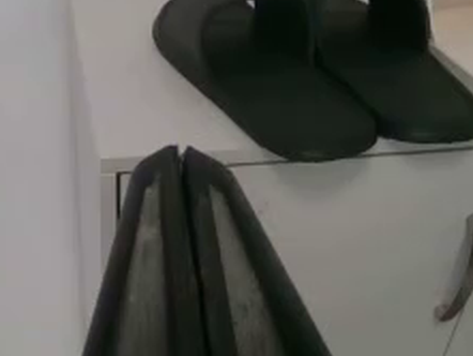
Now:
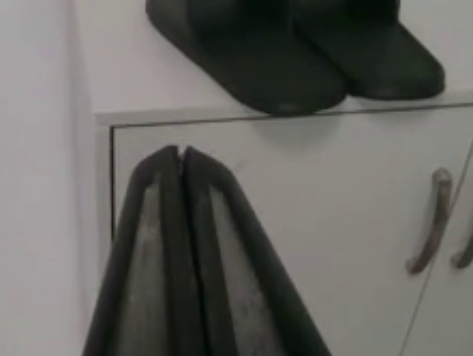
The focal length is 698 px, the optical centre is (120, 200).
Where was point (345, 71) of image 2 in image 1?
[376, 112]
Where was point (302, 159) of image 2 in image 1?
[327, 205]
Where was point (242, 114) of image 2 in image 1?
[263, 158]
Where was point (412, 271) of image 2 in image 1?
[441, 318]
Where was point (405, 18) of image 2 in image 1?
[436, 47]
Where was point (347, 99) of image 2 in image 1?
[379, 143]
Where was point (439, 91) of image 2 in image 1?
out of view
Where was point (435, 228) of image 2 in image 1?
[469, 274]
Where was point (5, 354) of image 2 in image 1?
out of view
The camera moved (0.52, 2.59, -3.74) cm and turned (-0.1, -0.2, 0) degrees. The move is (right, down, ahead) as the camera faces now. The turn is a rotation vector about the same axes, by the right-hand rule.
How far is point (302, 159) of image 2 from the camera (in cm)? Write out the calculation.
Same point in image 1: (327, 205)
Lens distortion: small
Without the rotation = (327, 205) rotated by (0.1, 0.2, 0) degrees = (330, 204)
Parallax in y = 204 − 159 = 45 px
Pixels from centre = 204 − 200 = 4 px
Depth = (focal length × move down − pixels from centre × move ahead) / parallax = (698 × 2.59 − 4 × (-3.74)) / 45 = (1807.82 − (-14.96)) / 45 = 1822.78 / 45 = 40.5 cm
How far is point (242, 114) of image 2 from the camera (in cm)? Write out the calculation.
Same point in image 1: (263, 158)
Lens distortion: small
Without the rotation = (263, 158) rotated by (0.1, 0.2, 0) degrees = (266, 157)
Parallax in y = 157 − 114 = 43 px
Pixels from centre = 157 − 200 = -43 px
Depth = (focal length × move down − pixels from centre × move ahead) / parallax = (698 × 2.59 − (-43) × (-3.74)) / 43 = (1807.82 − 160.82) / 43 = 1647 / 43 = 38.3 cm
